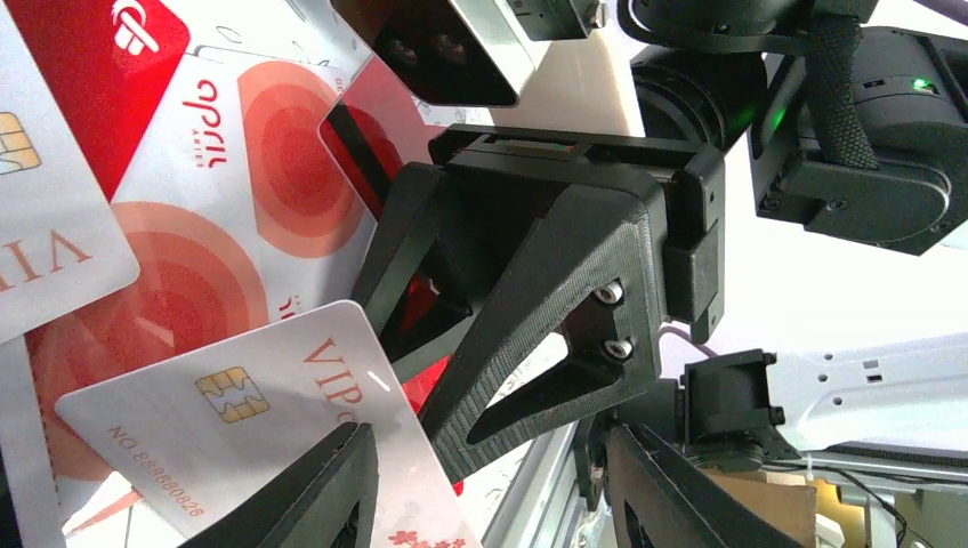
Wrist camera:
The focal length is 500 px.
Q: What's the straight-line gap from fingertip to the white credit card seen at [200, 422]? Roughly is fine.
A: Measured at the fingertips, my distance to the white credit card seen at [200, 422] is 5 cm.
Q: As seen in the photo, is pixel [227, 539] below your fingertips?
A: Yes.
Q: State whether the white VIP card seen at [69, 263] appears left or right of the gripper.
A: To line up with the white VIP card seen at [69, 263], the gripper must shift left.
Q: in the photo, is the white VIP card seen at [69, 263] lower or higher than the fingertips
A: The white VIP card seen at [69, 263] is higher in the photo.
